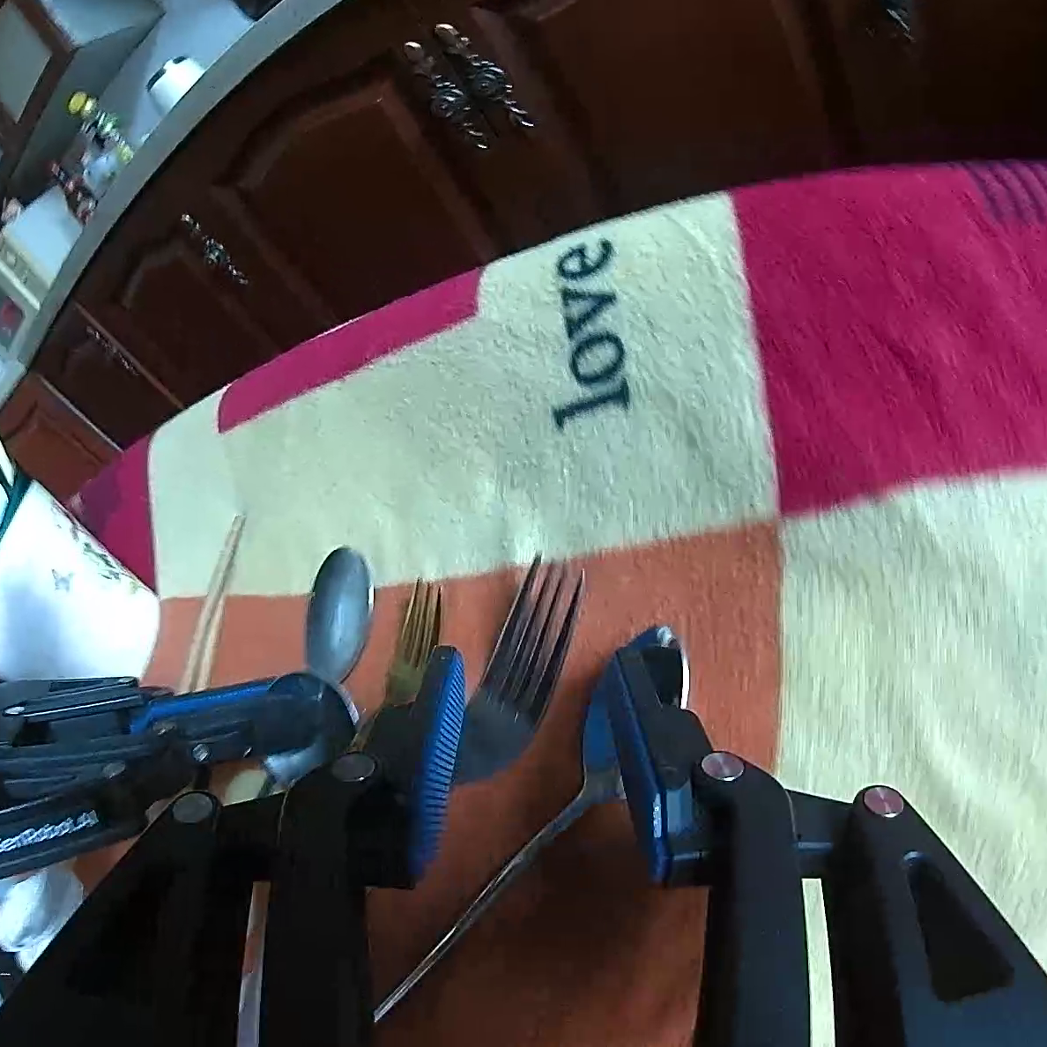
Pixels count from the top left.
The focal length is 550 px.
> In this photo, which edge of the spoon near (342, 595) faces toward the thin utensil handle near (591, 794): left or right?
Right.
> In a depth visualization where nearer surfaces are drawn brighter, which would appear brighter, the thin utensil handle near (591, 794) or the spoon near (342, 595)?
The thin utensil handle.
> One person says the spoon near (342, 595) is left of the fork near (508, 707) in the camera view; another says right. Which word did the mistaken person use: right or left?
Right.
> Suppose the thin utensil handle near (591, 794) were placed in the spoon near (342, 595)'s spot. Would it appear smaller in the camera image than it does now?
Yes.
